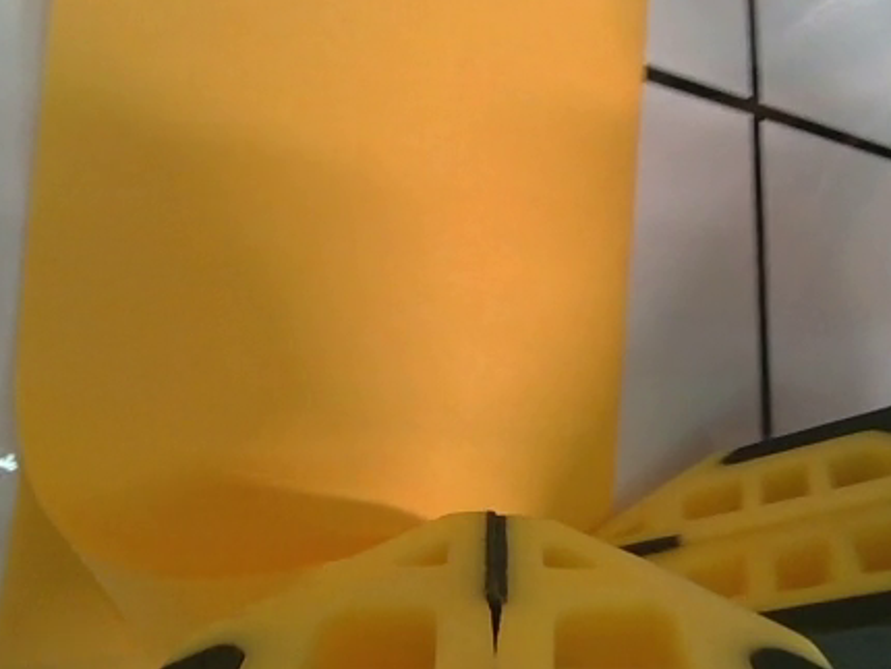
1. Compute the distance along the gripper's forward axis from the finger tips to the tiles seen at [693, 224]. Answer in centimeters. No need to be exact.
9 centimetres or so.
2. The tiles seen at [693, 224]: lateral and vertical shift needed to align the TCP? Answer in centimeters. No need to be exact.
Jog 4 centimetres to the right and 0 centimetres up.
